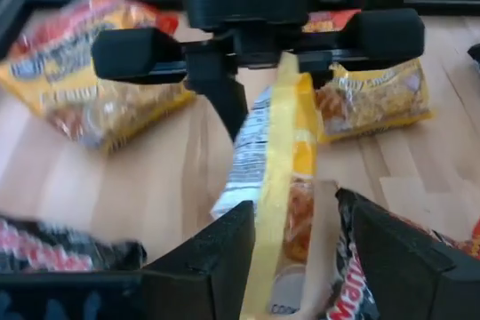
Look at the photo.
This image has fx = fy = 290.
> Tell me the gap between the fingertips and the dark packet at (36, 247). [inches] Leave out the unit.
7.9
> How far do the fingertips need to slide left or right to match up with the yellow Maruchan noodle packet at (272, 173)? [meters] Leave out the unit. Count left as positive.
+0.012
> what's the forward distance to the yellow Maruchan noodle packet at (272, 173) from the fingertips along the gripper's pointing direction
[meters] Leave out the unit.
0.013
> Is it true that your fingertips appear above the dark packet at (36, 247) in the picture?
yes
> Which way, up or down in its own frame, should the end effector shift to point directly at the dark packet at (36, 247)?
down
